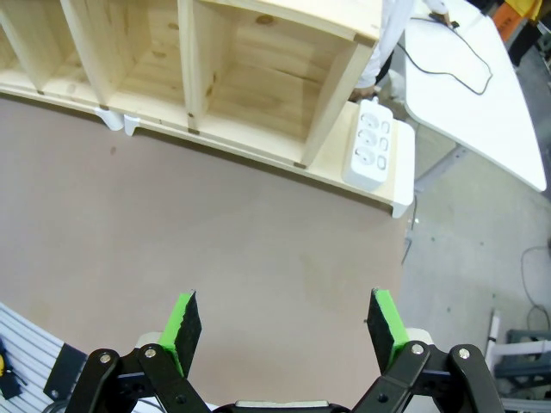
Depth to the spot at pixel x=505, y=151, please.
=> 76.1 centimetres, roughly.
How much distance separates the camera from the wooden shelf at x=257, y=52?
=> Approximately 52.6 centimetres.
Is the brown bench at x=215, y=224 at a shallower depth than the white bench at x=481, y=113? (yes/no)
=> yes
Please determine how far apart the white bench at x=481, y=113 and the brown bench at x=215, y=224 are.
=> My estimate is 86.7 centimetres.
From the camera's point of view, is the spot at pixel x=275, y=222 or the spot at pixel x=535, y=127 farther away?
=> the spot at pixel x=535, y=127
